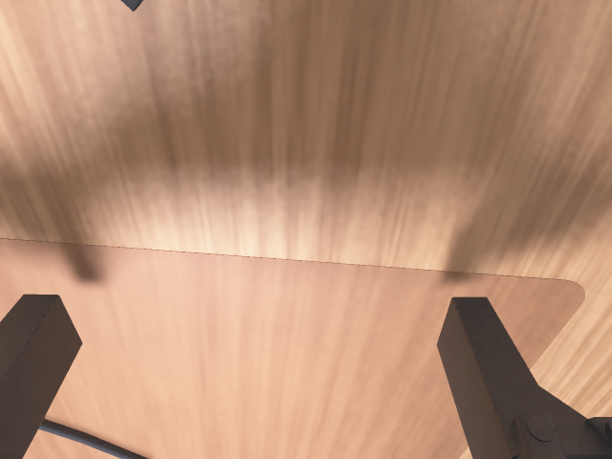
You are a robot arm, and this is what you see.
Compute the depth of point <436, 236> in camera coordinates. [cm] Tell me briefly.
11.5 cm.
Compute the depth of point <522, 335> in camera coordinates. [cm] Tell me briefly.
14.4 cm.
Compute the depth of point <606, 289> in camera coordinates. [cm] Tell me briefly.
13.0 cm.
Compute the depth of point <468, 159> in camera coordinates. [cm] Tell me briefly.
10.0 cm.
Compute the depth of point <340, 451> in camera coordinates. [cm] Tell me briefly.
20.0 cm.
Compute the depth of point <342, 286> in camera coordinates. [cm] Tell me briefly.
12.7 cm.
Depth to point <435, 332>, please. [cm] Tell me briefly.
Looks like 14.2 cm.
